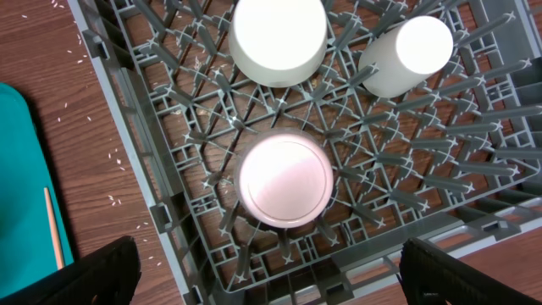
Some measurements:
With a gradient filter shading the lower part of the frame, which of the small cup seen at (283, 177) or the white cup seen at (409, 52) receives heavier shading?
The small cup

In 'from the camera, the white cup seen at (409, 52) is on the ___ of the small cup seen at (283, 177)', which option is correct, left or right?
Right

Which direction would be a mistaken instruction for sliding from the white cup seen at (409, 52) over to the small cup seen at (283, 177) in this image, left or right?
Right

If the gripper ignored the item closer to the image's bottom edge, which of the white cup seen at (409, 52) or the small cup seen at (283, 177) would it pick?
The white cup

